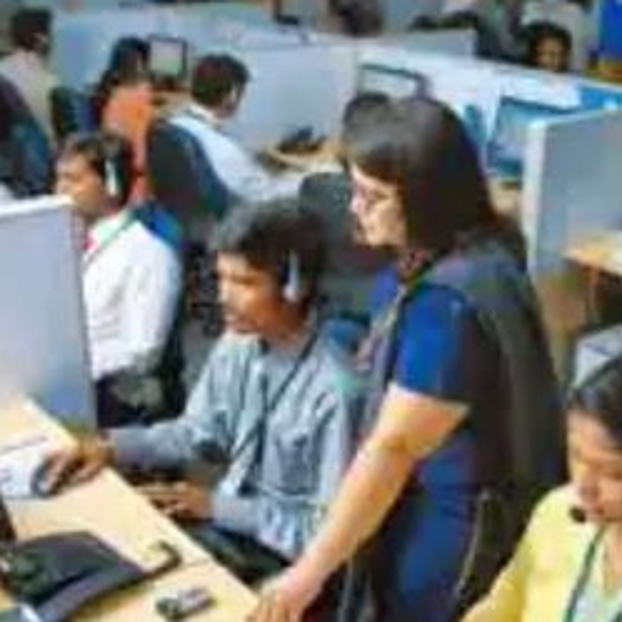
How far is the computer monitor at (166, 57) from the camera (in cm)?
584.0
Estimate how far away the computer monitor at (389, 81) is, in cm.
482.8
